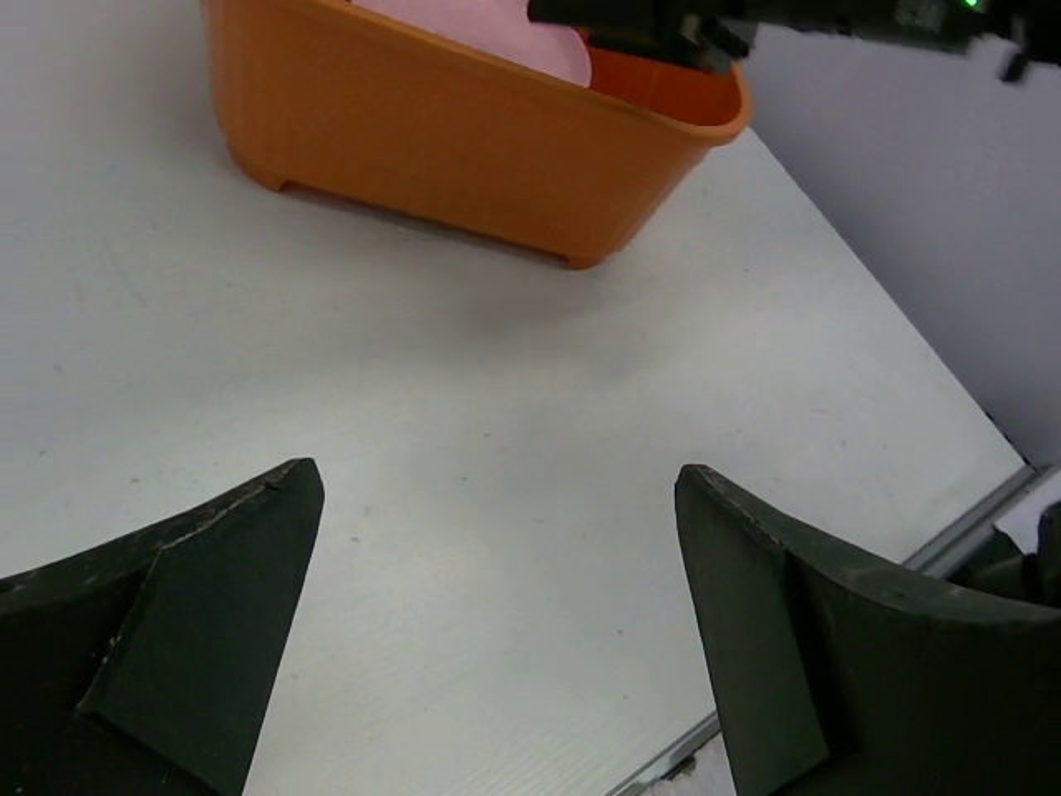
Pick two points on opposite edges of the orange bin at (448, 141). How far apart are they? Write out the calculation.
Actual size ≈ 32.7 cm
Opposite edges: (208, 46), (688, 170)
Size in the image = √((688 − 208)² + (170 − 46)²) = 496 px
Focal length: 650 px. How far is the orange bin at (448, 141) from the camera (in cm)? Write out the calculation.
Depth = focal length × actual size / size in the image = 650 × 32.7 / 496 = 42.9 cm
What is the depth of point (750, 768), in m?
0.102
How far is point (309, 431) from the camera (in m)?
0.399
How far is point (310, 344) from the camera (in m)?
0.430
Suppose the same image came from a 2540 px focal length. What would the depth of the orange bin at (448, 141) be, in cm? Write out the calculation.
Depth = focal length × actual size / size in the image = 2540 × 32.7 / 496 = 167.5 cm
